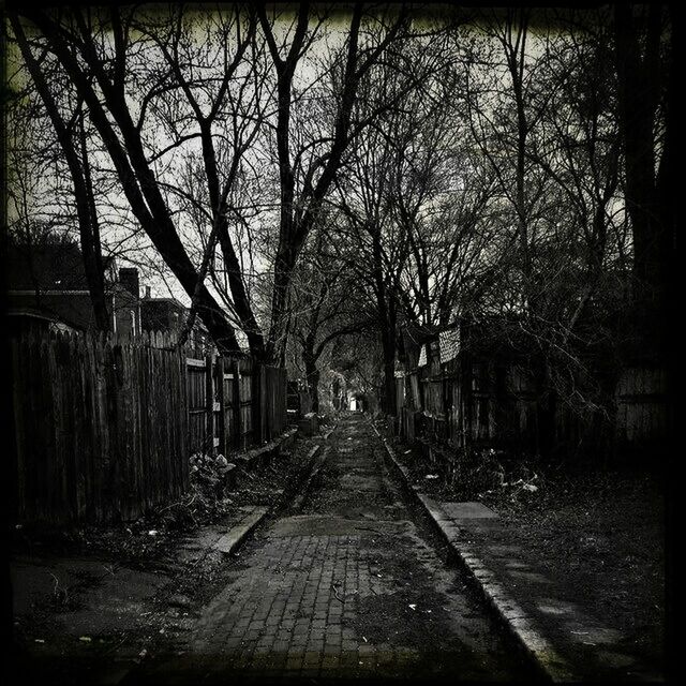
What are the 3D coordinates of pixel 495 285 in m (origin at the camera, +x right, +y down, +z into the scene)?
(2.69, -1.01, 10.45)

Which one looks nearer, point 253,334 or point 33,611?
point 33,611

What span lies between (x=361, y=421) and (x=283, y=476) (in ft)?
105

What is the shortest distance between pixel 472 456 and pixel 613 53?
6.54 meters

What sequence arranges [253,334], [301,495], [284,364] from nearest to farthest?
[301,495] < [253,334] < [284,364]

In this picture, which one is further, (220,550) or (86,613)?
(220,550)

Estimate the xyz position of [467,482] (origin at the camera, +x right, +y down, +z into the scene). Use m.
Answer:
(2.04, 2.28, 9.69)

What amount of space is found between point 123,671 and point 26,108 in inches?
259

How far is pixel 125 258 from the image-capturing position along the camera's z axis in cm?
1066

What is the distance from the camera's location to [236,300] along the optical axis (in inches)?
537

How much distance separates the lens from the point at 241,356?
13562 millimetres

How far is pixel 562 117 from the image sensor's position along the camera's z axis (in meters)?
9.44

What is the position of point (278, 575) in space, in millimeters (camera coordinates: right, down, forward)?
(-638, 2282, 5840)

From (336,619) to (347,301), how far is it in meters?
28.1

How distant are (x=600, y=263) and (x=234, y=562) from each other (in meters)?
6.42

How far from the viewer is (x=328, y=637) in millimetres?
4238

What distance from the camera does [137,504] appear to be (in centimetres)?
660

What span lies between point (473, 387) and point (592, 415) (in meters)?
2.20

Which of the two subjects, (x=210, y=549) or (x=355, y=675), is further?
(x=210, y=549)

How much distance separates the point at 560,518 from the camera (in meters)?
7.35

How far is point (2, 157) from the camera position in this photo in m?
2.32

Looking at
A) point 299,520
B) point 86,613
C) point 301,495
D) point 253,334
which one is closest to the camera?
point 86,613

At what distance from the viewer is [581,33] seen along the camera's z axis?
8.23 m
